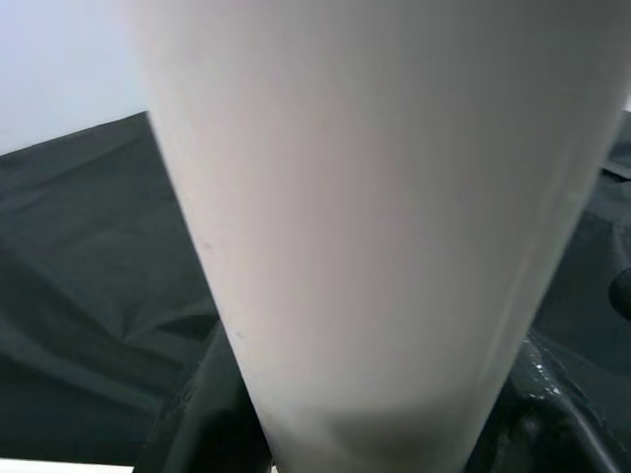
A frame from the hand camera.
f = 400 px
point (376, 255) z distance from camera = 4.9 cm
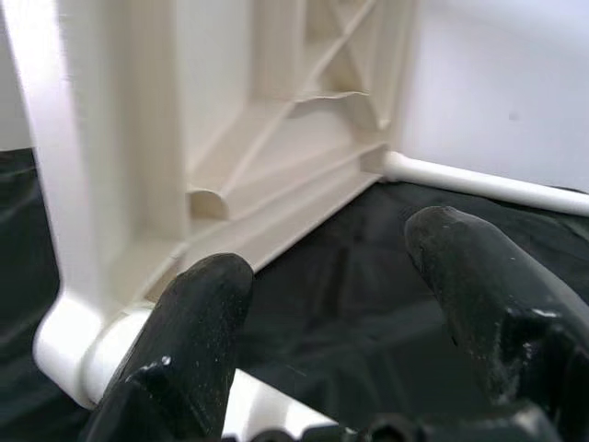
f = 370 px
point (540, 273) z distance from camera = 6.3 cm
